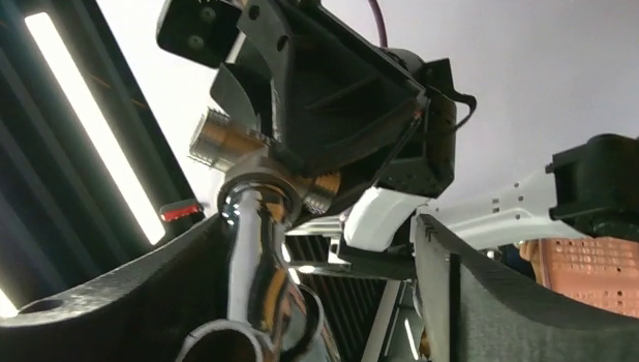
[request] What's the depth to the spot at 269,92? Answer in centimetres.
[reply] 22.6
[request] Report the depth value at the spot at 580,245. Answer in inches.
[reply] 32.3
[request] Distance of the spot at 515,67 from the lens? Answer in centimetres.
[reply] 65.4
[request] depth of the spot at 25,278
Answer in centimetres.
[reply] 202.2
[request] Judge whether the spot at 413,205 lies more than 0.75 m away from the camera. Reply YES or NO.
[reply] NO
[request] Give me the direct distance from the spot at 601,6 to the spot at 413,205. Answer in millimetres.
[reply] 417
